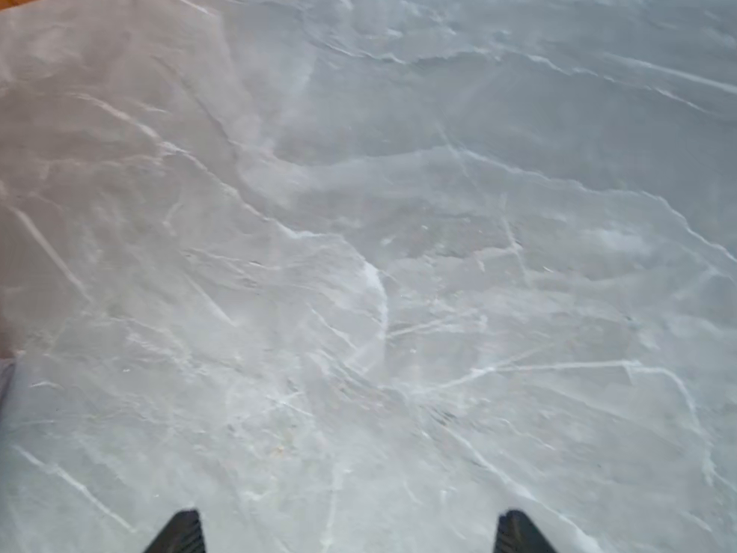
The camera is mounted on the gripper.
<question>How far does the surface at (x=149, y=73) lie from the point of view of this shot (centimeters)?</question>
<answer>46.0 centimeters</answer>
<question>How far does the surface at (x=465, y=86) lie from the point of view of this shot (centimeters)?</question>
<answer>38.8 centimeters</answer>
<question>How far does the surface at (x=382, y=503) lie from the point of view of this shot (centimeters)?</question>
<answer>32.3 centimeters</answer>
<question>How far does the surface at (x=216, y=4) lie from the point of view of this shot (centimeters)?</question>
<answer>46.6 centimeters</answer>
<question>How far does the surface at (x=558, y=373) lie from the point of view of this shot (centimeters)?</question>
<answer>32.3 centimeters</answer>
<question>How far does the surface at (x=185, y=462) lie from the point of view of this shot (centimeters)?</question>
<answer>35.4 centimeters</answer>
